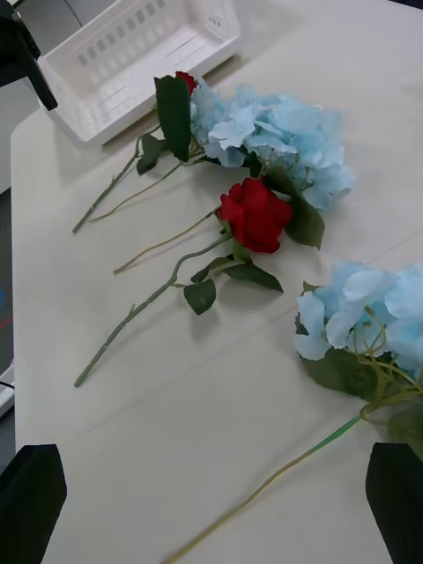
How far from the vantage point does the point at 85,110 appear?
2.403ft

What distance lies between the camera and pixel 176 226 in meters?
0.457

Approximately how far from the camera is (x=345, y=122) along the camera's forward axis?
0.425 m

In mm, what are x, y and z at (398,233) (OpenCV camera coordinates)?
(182, -48, 326)

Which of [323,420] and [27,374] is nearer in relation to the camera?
[323,420]

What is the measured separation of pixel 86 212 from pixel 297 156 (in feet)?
1.186

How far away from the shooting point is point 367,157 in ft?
1.262

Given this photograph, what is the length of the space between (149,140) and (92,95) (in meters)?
0.320

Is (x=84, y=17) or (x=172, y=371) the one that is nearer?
(x=172, y=371)

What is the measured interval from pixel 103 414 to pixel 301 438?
0.673 feet

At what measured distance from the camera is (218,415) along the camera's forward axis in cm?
31.3

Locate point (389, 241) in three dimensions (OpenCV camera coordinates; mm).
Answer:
(173, -39, 326)

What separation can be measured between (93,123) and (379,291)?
2.182 feet

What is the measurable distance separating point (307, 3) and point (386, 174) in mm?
448

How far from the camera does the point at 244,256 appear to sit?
1.210ft

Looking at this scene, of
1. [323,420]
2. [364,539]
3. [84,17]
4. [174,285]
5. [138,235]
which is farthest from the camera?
[84,17]

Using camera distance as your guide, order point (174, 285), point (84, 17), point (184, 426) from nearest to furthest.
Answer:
point (184, 426)
point (174, 285)
point (84, 17)

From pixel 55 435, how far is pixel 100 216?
32.0 centimetres

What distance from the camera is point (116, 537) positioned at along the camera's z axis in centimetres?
29.8

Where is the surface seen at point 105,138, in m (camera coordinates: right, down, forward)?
(-0.180, -0.256, 0.611)

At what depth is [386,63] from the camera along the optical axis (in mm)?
445

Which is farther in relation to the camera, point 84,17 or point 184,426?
point 84,17

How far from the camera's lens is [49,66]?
2.317ft
